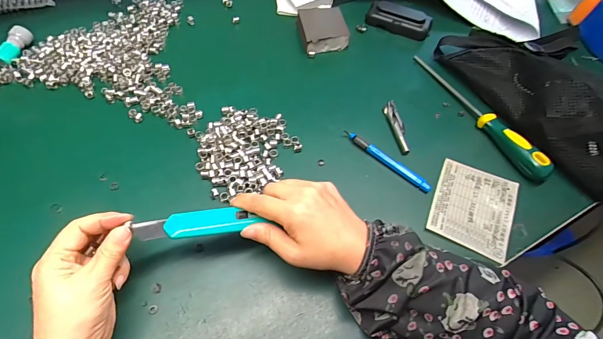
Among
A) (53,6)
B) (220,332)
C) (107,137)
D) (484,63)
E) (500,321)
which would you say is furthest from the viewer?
(53,6)

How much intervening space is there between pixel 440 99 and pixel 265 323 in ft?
1.258

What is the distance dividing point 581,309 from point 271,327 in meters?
0.495

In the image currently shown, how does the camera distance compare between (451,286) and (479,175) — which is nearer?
(451,286)

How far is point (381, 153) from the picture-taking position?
1.364 ft

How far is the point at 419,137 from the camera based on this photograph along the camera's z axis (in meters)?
0.446

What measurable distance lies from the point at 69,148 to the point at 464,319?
463 mm

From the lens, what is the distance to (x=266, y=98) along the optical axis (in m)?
0.468

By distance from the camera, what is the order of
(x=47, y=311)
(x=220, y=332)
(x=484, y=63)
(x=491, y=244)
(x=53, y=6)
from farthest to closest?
(x=53, y=6)
(x=484, y=63)
(x=491, y=244)
(x=220, y=332)
(x=47, y=311)

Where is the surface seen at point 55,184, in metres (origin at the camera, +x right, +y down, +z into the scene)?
(-0.280, 0.017, 0.378)

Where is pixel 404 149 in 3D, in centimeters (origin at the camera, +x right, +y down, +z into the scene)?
(13.3, -2.6, 42.8)

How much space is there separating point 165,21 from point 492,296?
1.881 feet

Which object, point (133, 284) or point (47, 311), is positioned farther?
point (133, 284)

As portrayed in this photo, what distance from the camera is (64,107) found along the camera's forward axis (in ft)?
1.431

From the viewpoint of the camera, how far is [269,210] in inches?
11.39

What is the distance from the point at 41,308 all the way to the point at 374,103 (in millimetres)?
423

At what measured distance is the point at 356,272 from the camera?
285 millimetres

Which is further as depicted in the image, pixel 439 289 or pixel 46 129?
pixel 46 129

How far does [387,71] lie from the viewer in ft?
1.634

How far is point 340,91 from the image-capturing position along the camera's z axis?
47.9 centimetres

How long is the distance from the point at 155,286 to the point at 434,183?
1.110 ft

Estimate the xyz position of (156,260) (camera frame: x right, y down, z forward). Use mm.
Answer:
(-148, 92, 339)

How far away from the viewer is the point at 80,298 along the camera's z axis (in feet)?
0.819
